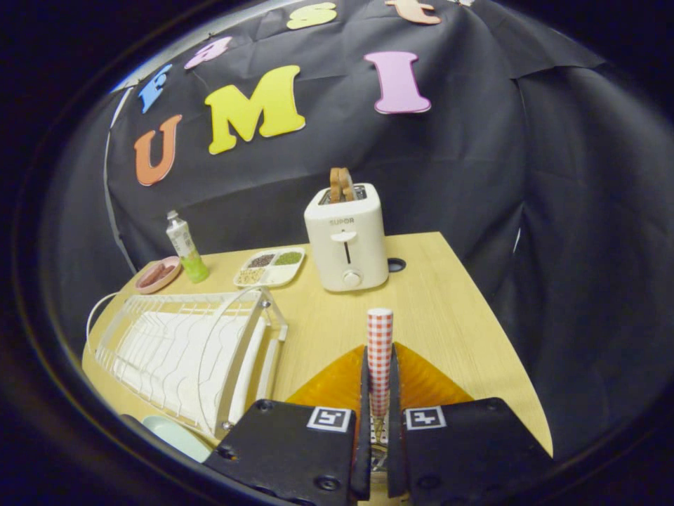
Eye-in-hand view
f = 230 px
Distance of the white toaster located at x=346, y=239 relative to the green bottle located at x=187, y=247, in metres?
0.422 metres.
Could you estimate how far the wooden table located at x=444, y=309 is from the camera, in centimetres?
29.5 centimetres.
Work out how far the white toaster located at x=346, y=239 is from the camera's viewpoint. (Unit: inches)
12.9 inches.
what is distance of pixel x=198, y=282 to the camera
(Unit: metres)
0.514 metres.
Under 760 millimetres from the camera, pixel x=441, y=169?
Yes.
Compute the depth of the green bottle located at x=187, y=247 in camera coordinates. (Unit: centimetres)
47.4 centimetres.
